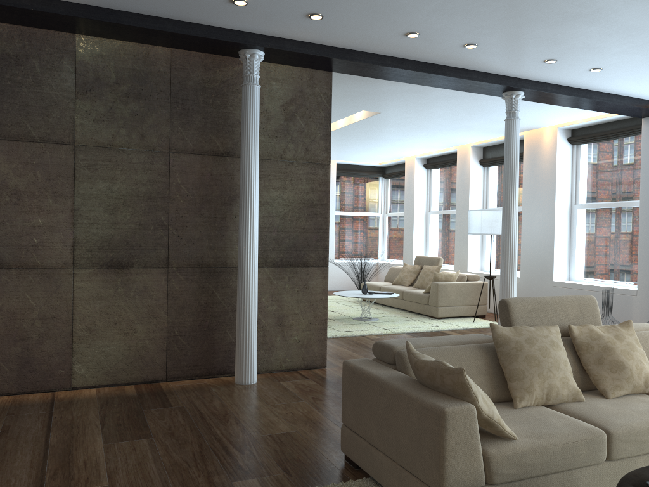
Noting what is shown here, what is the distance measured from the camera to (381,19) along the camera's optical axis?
14.4 ft

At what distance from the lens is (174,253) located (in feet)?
16.1

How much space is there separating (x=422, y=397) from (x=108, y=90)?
3.65 metres

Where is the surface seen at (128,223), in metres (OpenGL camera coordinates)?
(-1.66, 0.17, -4.75)

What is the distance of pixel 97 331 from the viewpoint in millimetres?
4679

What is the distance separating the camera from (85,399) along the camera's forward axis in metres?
4.36

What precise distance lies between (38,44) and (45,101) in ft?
1.45

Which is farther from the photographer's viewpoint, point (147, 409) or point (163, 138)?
point (163, 138)

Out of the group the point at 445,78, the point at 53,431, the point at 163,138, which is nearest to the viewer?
the point at 53,431

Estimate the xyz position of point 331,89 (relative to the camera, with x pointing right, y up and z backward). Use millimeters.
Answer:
(65, 1507, -5488)

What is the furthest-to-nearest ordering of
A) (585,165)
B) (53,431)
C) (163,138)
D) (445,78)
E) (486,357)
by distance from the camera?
(585,165) > (445,78) > (163,138) > (53,431) > (486,357)

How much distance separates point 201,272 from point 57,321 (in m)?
1.22

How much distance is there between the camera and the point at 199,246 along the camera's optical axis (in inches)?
197

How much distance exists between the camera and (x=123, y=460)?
3.23 meters

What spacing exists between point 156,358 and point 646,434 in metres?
3.69

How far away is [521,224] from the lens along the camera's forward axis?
9.17 metres

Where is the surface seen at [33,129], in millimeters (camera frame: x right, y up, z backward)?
(-2306, 906, -4451)

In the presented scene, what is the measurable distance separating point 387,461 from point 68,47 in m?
3.97

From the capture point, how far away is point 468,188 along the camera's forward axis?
1042 centimetres

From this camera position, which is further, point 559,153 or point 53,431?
point 559,153

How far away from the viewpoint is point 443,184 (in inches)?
463

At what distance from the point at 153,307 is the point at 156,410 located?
1021 mm

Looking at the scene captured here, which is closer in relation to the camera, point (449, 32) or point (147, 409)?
point (147, 409)
